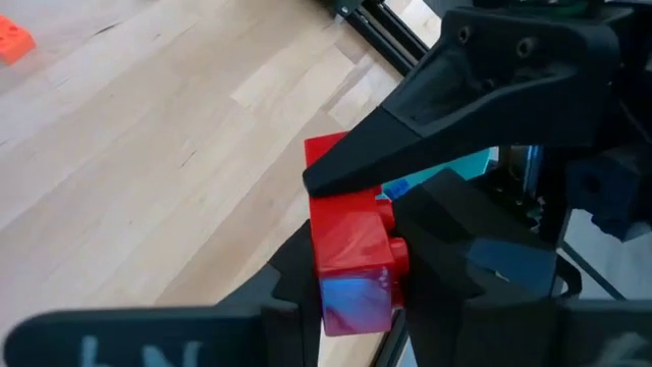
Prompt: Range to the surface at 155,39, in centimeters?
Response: 39.5 centimetres.

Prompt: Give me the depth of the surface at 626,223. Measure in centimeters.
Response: 11.8 centimetres.

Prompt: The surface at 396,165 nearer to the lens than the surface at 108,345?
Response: No.

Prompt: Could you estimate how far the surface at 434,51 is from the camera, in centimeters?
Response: 12.2 centimetres.

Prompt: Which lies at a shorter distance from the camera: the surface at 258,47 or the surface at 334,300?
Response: The surface at 334,300.

